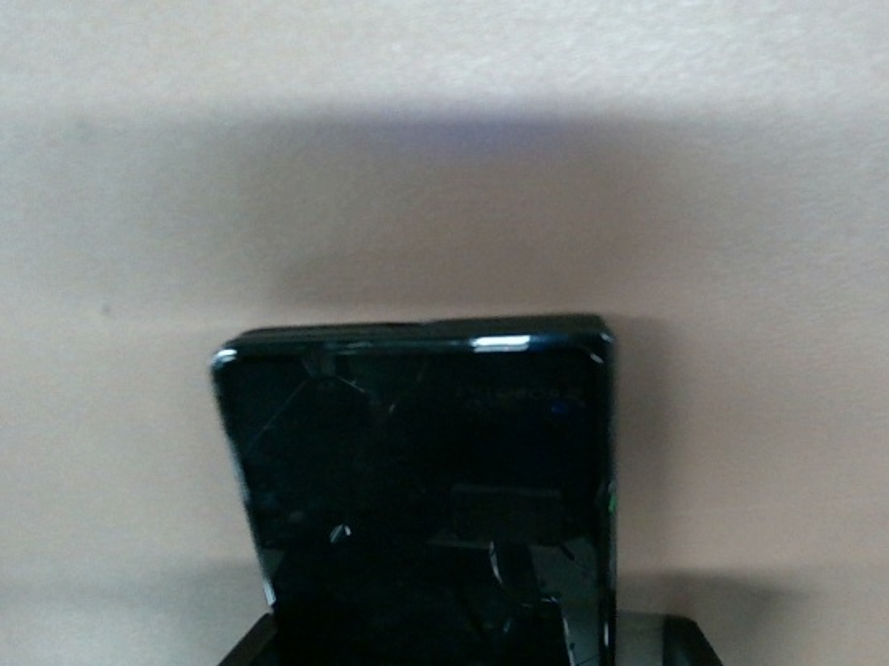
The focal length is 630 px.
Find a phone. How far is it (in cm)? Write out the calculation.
Pixel: (425, 463)
Edges: (257, 547), (614, 543)
Span in the image = √((614 - 257)² + (547 - 543)²) = 357 px
Actual span ≈ 7.0 cm
Distance = focal length × actual span / span in the image = 630 × 7.0 / 357 = 12.4 cm
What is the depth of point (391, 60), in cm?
9.4
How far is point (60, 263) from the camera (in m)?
0.109
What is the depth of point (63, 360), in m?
0.117
